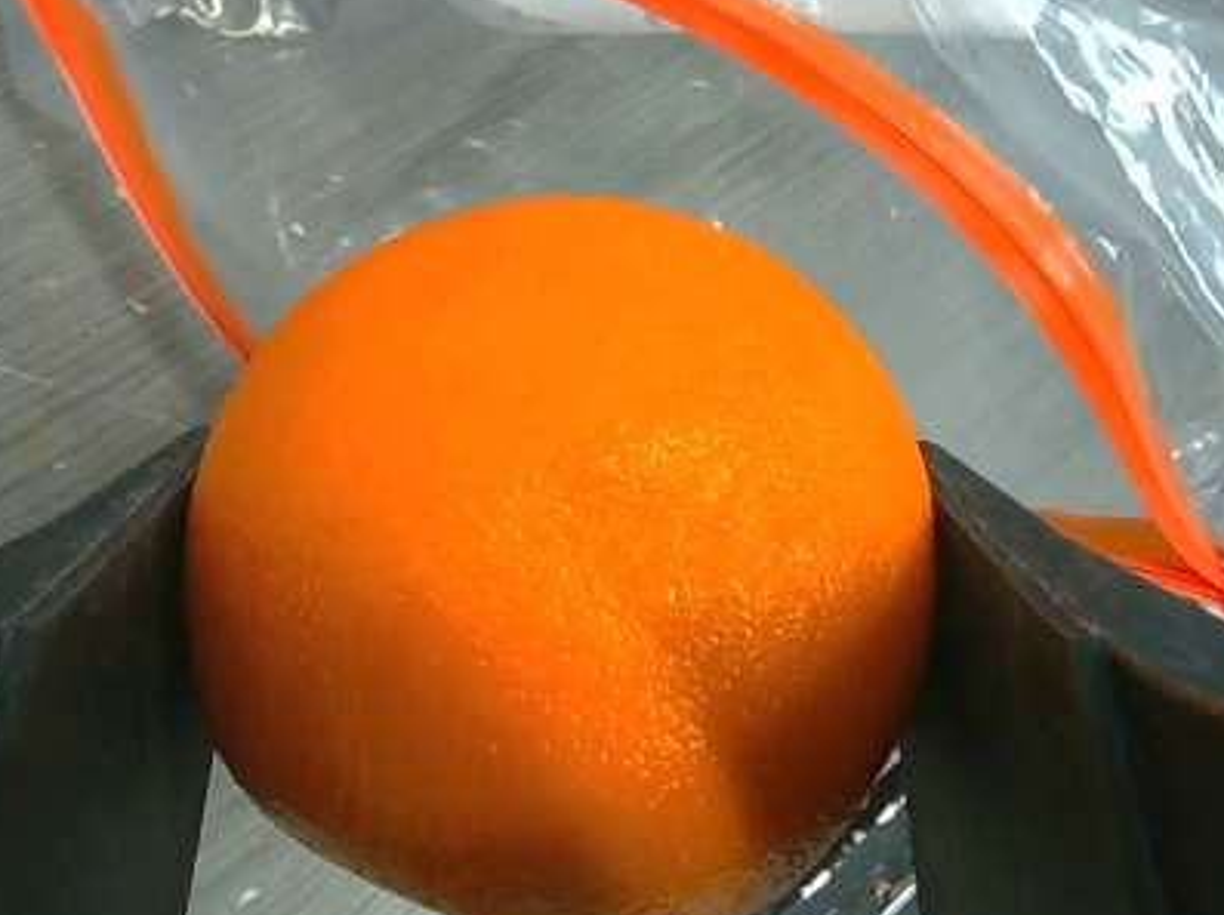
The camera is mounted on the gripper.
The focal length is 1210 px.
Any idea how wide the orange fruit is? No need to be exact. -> 7 centimeters
